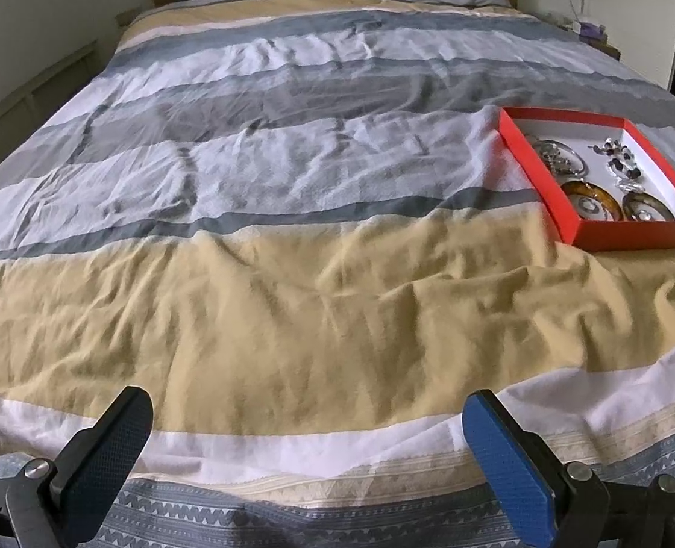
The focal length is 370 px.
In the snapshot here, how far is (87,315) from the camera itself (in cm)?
25.7

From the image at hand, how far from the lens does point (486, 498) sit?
146 millimetres

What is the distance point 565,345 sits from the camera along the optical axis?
0.20 metres

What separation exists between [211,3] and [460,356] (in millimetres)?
1585

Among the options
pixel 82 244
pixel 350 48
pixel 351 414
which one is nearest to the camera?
pixel 351 414

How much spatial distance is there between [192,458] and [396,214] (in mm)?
234

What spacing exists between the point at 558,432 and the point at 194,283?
0.857 feet

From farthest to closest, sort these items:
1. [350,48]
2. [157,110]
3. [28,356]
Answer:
1. [350,48]
2. [157,110]
3. [28,356]

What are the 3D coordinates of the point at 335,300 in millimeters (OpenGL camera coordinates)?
(-1, -16, -233)

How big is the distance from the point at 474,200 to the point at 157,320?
0.906 feet

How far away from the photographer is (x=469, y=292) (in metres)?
0.24

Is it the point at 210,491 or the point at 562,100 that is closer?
the point at 210,491

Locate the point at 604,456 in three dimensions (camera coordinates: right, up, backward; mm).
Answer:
(156, -102, -153)

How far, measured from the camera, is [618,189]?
32.2cm

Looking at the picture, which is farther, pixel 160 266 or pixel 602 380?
pixel 160 266

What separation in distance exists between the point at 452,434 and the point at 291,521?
0.08 metres

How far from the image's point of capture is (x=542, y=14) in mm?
1414

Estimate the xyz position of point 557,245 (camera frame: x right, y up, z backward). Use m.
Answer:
(0.185, 0.025, -0.273)

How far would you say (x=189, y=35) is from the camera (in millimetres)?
1016

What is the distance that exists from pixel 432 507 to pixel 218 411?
0.427 feet

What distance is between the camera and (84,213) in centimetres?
35.3

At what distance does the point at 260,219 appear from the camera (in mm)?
314

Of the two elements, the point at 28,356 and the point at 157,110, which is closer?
the point at 28,356
